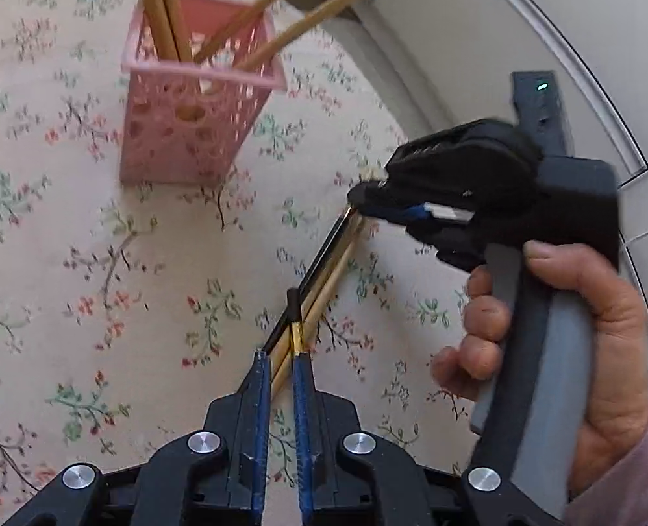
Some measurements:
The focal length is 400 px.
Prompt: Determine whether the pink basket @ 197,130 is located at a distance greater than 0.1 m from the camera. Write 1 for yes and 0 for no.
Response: 1

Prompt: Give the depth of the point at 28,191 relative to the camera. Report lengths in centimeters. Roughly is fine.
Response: 19 cm

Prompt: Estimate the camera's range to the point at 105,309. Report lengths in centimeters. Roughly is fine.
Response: 19 cm

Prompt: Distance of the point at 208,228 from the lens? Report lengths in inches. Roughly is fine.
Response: 9 in

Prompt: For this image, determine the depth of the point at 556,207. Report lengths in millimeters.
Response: 140 mm

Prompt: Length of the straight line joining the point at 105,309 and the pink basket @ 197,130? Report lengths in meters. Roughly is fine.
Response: 0.11 m

